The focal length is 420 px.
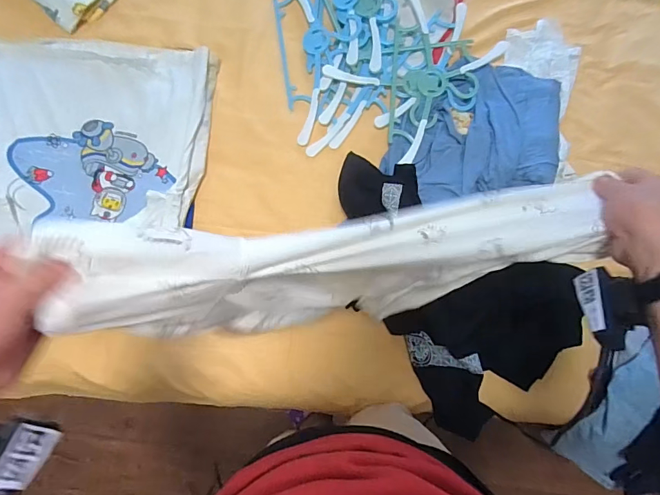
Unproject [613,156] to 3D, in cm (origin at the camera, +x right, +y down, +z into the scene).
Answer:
(53.1, -17.1, 78.1)

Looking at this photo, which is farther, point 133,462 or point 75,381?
point 133,462

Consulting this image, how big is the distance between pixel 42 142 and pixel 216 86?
0.33 metres

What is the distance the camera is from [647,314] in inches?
13.70

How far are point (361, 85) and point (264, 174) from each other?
0.25m

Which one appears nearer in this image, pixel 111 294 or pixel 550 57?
pixel 111 294

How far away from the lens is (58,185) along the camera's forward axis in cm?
76.1

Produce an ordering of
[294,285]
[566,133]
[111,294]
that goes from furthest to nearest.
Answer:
1. [566,133]
2. [294,285]
3. [111,294]

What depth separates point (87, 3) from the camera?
2.608 ft

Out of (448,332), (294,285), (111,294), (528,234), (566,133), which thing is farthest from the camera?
(566,133)

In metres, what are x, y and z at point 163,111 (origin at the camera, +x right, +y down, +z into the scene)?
(-0.310, -0.252, 0.774)

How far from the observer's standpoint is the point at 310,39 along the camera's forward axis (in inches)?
31.72

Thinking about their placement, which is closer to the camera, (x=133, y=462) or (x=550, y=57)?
(x=550, y=57)

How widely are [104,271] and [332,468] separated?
209mm

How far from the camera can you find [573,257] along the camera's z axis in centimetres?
45.9

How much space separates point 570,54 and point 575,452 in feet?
2.47

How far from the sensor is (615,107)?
82.4 centimetres

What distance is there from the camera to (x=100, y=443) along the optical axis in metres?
1.16

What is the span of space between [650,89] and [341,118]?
2.038ft

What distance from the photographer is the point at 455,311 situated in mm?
720

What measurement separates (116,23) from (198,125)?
0.946 feet

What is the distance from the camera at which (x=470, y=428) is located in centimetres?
69.7

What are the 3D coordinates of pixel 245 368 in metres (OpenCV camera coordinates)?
(-0.149, 0.214, 0.738)
